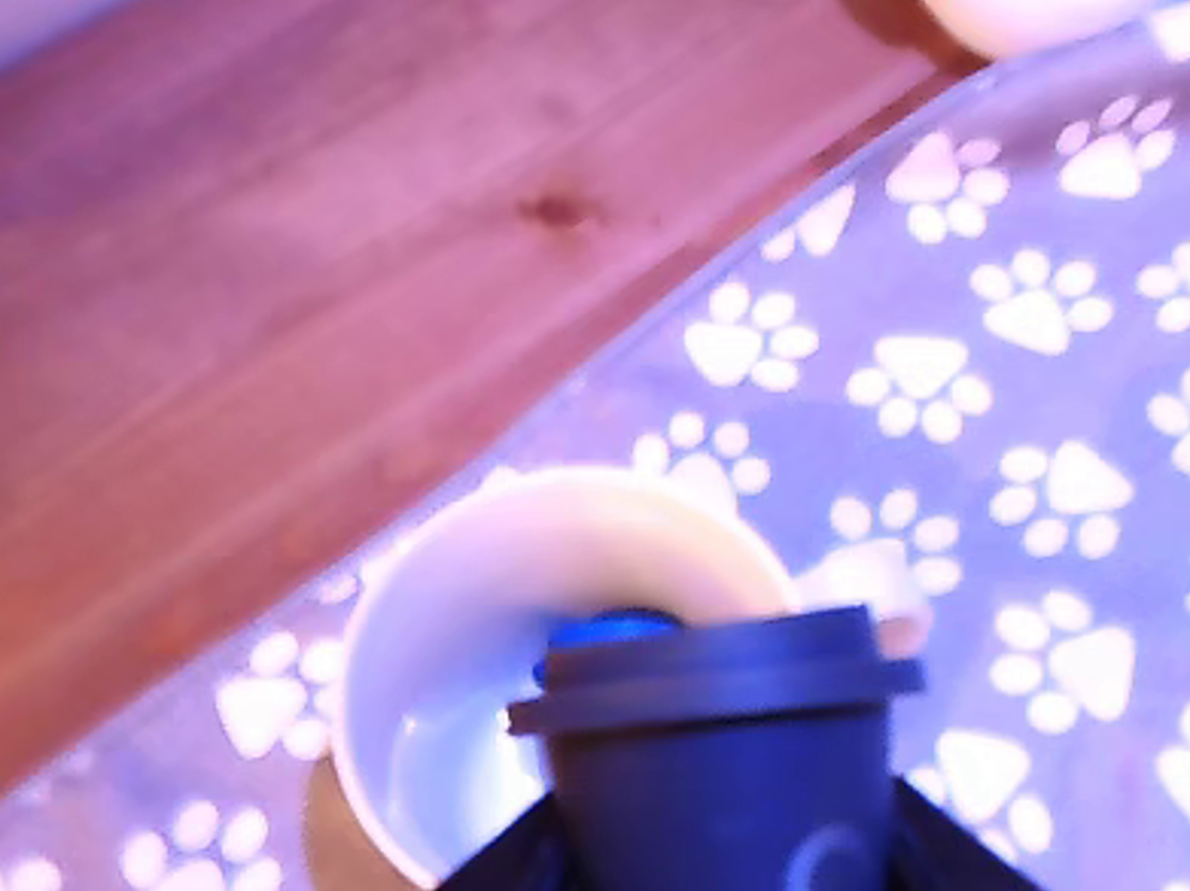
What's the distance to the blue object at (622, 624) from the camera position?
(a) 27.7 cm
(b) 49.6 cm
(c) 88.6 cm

(a)

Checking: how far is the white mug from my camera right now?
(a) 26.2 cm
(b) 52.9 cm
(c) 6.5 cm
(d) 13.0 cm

(a)

